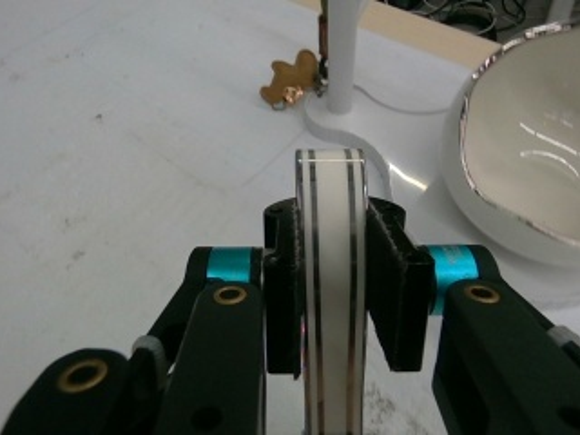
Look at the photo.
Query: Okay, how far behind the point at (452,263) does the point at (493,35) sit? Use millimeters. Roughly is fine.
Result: 1299 mm, approximately.
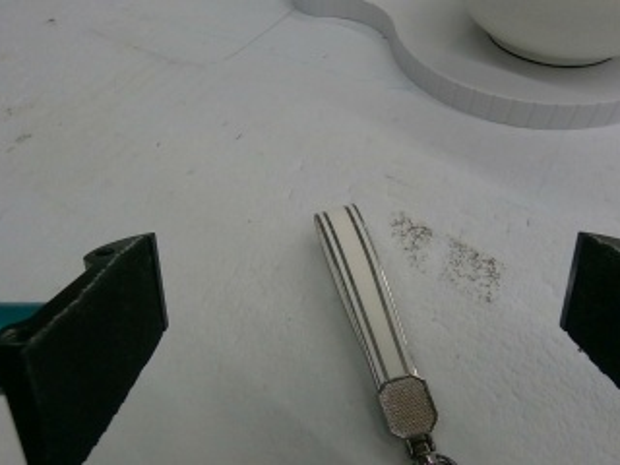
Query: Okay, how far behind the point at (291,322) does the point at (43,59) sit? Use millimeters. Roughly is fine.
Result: 135 mm, approximately.
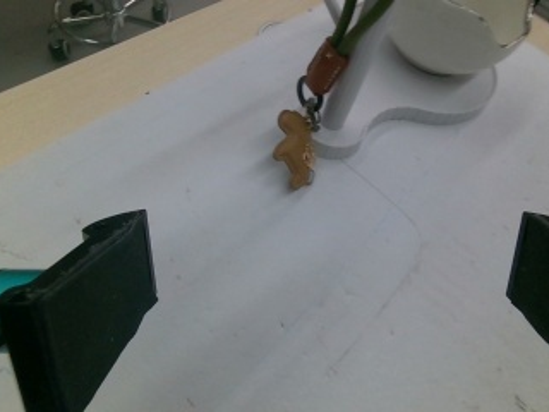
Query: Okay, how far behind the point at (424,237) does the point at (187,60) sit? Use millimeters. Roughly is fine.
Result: 84 mm, approximately.
